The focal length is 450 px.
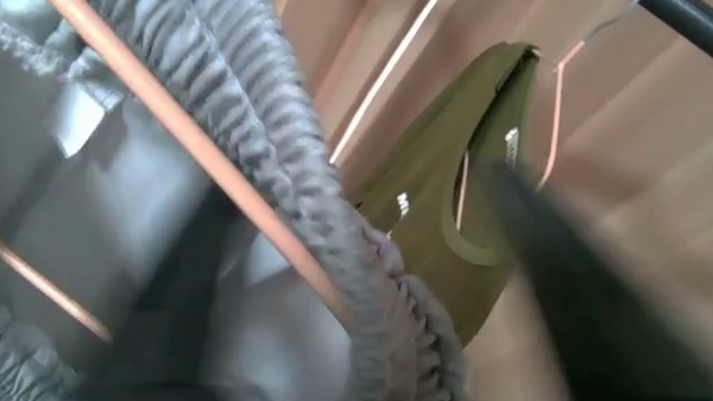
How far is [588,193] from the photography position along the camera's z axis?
62.1 centimetres

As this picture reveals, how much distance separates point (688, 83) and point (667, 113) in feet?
0.126

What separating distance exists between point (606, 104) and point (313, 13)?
1.437 ft

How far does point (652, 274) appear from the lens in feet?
2.086

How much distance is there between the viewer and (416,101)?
0.715 meters

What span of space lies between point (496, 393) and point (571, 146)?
53.8 centimetres

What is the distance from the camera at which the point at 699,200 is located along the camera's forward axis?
1.824ft

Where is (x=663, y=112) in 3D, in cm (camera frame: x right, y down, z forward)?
(34.4, -9.9, 52.5)

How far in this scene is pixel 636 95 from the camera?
0.530m

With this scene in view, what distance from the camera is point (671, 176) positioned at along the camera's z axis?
0.557 metres

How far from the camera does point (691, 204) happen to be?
563 millimetres

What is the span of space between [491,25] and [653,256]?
0.369 m

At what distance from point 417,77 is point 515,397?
0.620 meters

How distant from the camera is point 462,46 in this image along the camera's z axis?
63.1 centimetres

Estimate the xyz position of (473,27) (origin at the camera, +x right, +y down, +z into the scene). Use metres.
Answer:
(0.154, -0.229, 0.607)

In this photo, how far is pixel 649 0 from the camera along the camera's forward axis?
29.6cm

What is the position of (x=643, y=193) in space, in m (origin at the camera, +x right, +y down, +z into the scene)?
(0.355, -0.009, 0.583)
